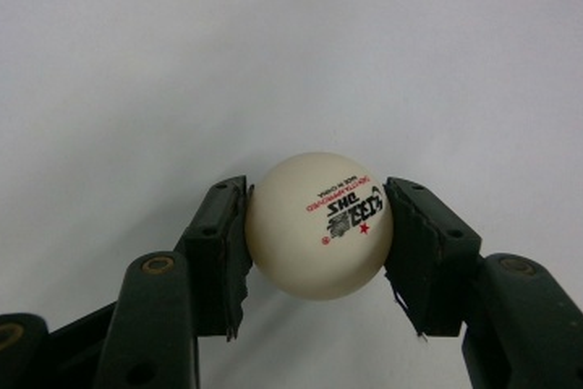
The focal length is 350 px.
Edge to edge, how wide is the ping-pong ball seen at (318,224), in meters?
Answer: 0.033 m
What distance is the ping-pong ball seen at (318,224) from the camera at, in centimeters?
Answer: 7.0 cm
